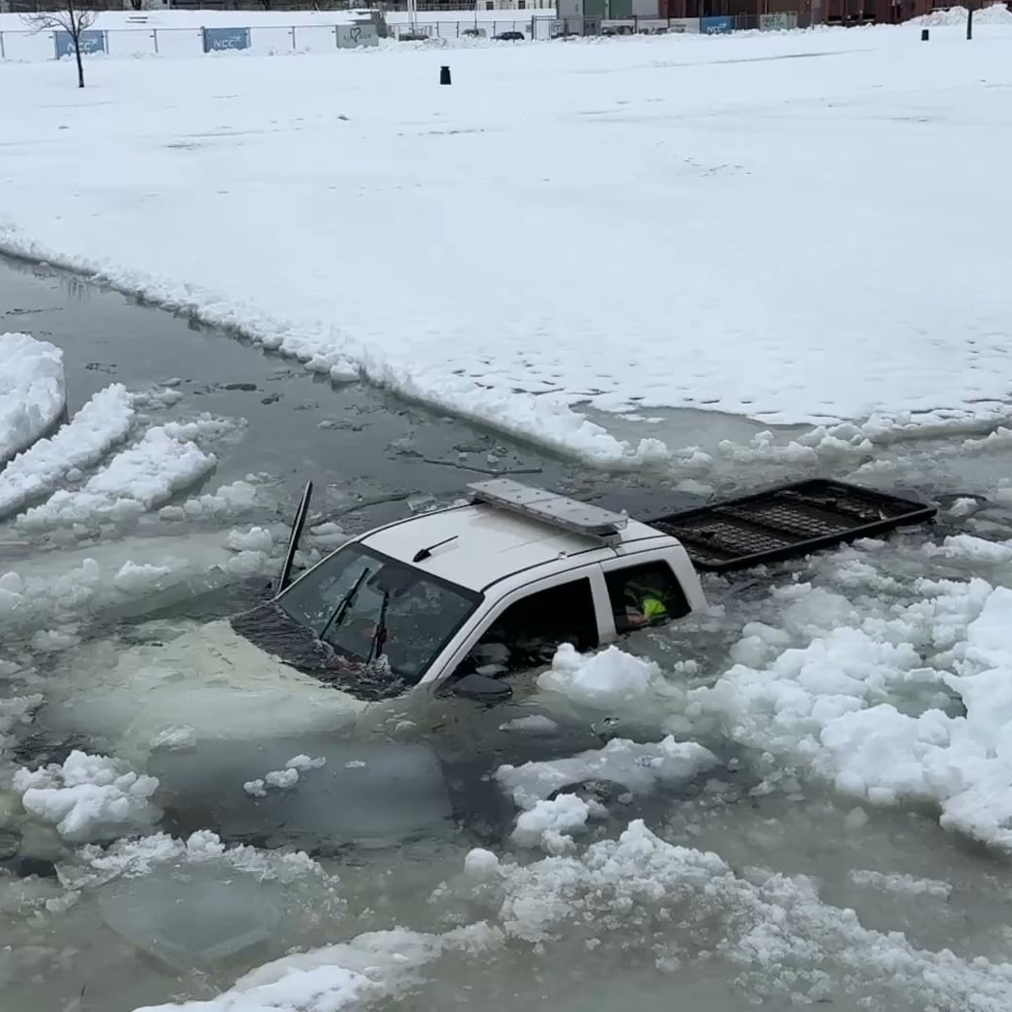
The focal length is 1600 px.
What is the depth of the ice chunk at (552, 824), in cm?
727.7
